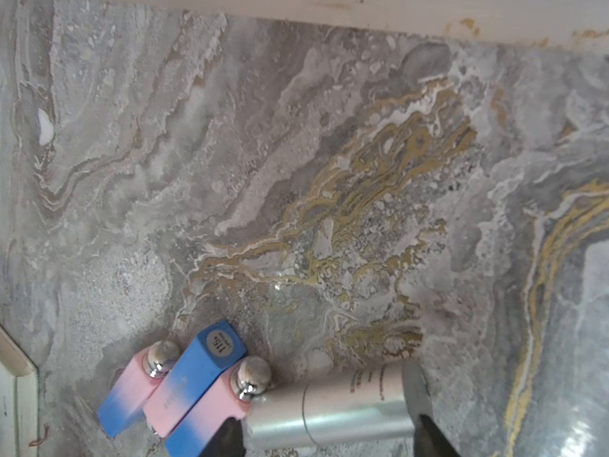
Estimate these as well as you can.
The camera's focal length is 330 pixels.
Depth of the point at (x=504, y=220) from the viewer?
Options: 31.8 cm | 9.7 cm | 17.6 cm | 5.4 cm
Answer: 9.7 cm
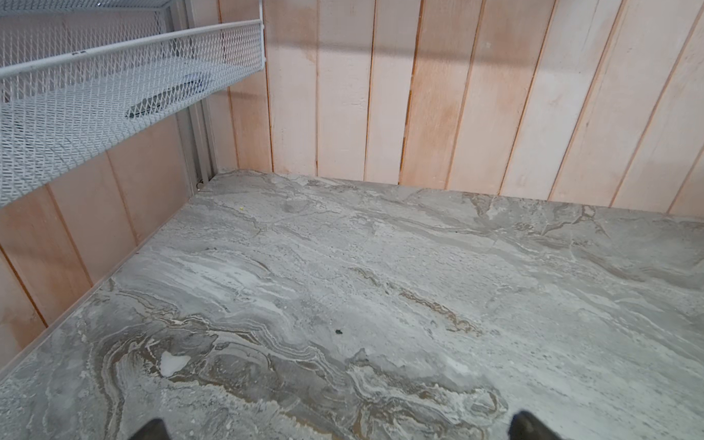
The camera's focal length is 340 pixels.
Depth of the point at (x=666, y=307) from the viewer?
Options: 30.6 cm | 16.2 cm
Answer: 30.6 cm
